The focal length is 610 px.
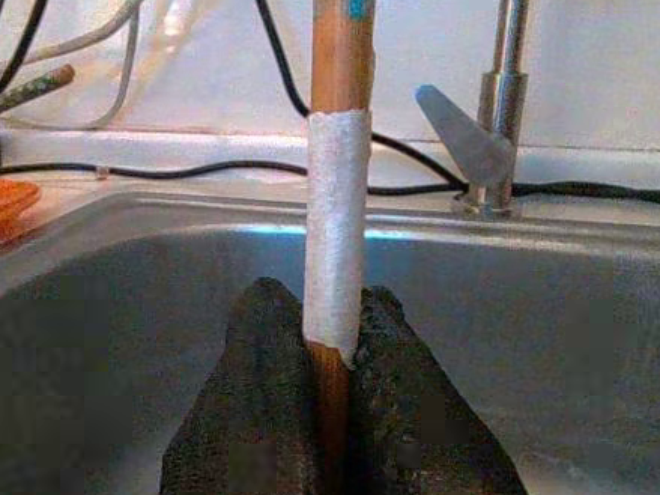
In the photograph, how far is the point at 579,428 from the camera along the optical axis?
14.94 inches

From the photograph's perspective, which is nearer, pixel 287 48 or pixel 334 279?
pixel 334 279

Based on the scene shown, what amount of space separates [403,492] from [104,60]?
0.48 meters

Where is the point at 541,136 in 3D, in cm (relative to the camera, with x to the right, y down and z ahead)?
(14.7, -7.8, 44.1)

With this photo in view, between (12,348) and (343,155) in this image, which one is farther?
(12,348)

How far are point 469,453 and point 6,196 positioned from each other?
36.0 cm

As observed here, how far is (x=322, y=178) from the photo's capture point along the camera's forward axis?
0.08m

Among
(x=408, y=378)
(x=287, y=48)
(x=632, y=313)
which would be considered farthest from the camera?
(x=287, y=48)

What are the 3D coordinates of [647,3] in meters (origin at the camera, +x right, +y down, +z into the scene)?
(0.197, -0.152, 0.402)

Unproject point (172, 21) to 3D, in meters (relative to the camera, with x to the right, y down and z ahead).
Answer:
(-0.119, -0.169, 0.449)

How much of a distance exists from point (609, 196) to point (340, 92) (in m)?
0.40

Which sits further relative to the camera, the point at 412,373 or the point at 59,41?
the point at 59,41

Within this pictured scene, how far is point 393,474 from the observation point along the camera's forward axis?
0.06 m

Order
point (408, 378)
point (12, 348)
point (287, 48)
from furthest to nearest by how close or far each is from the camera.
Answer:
point (287, 48)
point (12, 348)
point (408, 378)

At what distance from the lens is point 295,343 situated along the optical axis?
0.257 ft

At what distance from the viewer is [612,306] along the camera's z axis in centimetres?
35.7

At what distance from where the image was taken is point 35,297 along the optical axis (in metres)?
0.29

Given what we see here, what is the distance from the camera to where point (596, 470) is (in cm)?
38.4

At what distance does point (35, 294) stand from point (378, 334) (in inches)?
10.51

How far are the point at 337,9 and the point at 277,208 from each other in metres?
0.33

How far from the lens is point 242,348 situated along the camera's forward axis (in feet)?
0.25

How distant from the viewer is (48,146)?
48.6 cm

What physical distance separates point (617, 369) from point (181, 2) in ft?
1.25
